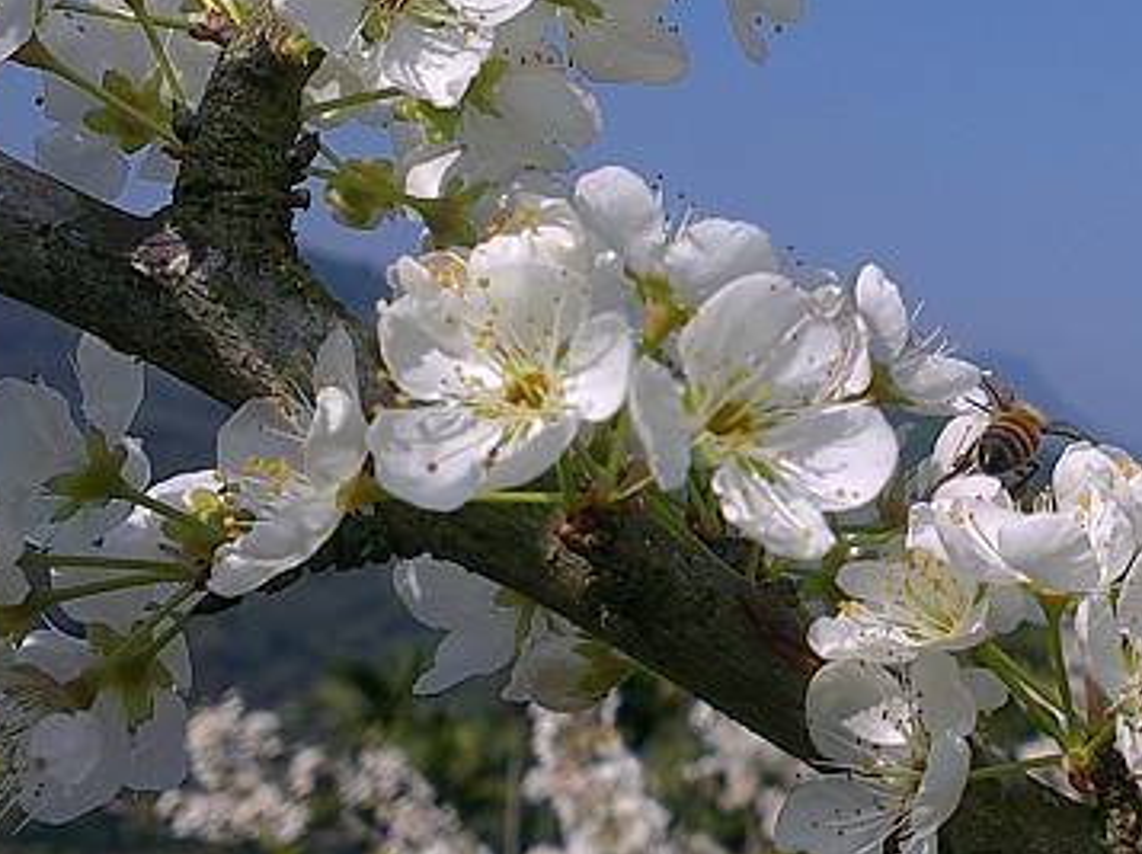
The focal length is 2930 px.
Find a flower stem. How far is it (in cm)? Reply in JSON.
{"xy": [94, 91], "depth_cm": 19.4}
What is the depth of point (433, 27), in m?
0.19
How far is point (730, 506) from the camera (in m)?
0.17
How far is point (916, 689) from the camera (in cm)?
17.3
